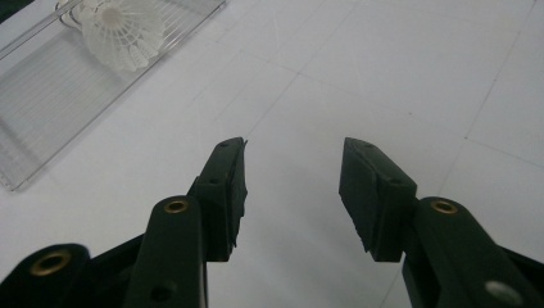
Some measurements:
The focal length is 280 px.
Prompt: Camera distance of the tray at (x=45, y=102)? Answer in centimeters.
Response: 25.6

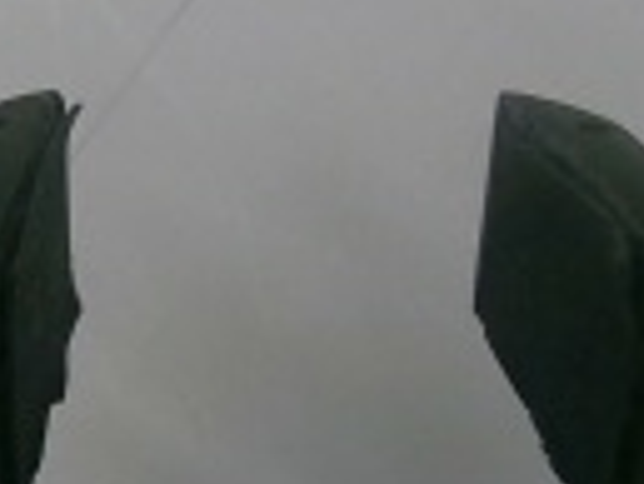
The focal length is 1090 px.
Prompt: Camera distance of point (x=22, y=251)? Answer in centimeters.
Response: 7.9

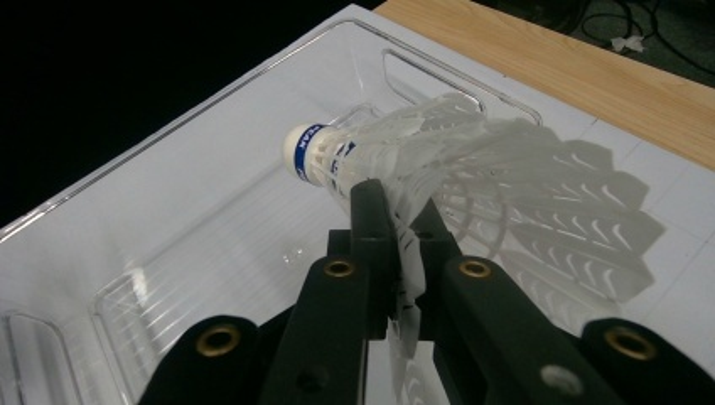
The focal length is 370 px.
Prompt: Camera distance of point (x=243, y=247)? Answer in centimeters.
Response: 25.4

